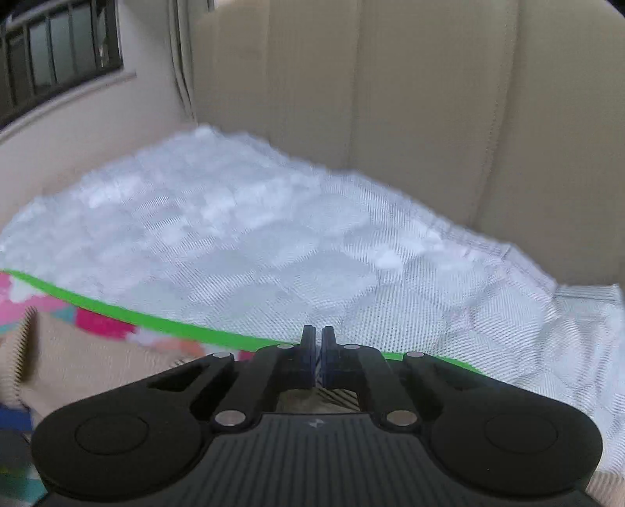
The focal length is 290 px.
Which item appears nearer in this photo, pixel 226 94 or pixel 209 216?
pixel 209 216

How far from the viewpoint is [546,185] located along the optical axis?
0.197 metres

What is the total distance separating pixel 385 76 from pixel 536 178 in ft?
0.640

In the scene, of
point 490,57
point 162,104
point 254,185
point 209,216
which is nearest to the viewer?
point 490,57

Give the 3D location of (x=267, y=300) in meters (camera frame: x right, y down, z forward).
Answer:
(-0.040, 0.031, 0.233)

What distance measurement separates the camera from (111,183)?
432mm

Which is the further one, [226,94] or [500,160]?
[226,94]

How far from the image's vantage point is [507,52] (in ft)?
0.542

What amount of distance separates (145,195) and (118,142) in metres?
1.183

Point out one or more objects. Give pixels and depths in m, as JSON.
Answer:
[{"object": "padded beige headboard", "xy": [391, 98], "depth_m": 0.283}, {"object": "bed cover", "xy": [274, 242], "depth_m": 0.287}]

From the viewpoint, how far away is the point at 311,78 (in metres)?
0.349

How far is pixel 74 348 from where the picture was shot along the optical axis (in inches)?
7.26

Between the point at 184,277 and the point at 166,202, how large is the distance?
0.537 ft

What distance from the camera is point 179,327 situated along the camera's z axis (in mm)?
207

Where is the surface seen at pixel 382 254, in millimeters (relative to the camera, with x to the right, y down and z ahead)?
(62, -8, 271)

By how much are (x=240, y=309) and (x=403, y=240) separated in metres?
0.170

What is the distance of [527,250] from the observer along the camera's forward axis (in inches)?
9.38

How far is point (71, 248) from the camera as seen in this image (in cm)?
29.7
